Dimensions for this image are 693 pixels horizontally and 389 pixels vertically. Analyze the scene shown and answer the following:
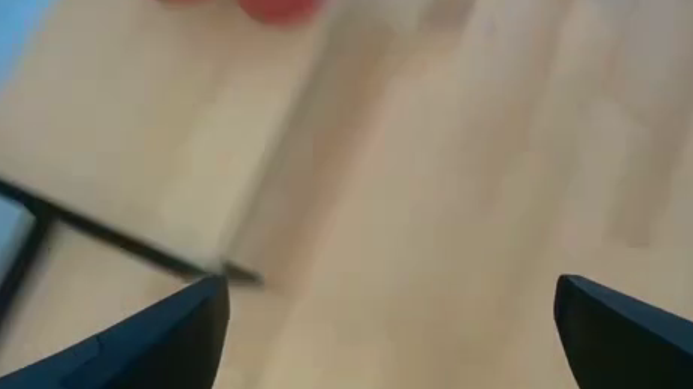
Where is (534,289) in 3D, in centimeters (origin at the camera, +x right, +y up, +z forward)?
(17.1, -8.6, 44.1)

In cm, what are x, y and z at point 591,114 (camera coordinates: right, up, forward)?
(23.7, 7.7, 47.5)

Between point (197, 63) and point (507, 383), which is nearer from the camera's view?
point (197, 63)

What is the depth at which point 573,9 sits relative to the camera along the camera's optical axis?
1.640ft

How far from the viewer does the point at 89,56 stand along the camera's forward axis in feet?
1.119

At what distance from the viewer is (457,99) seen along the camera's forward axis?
0.482 metres

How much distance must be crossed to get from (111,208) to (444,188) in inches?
11.30

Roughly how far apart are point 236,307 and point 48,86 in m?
0.235

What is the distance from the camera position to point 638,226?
450 mm

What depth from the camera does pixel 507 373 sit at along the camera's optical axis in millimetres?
426

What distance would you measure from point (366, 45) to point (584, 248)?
28.7 cm

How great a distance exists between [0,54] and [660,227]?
5.206ft

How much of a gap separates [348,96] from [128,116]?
0.723 ft

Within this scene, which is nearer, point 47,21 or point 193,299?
point 193,299

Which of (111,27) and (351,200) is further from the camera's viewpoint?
(351,200)

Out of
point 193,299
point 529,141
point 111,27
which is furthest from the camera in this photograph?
point 529,141

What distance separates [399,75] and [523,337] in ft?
0.899

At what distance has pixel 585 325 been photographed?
0.091 metres

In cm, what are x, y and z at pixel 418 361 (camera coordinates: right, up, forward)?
(6.4, -14.9, 43.0)

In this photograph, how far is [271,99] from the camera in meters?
0.331

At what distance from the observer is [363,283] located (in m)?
0.447

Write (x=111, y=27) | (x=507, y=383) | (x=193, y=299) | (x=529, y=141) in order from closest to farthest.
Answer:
(x=193, y=299) < (x=111, y=27) < (x=507, y=383) < (x=529, y=141)

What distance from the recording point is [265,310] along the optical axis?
1.457ft
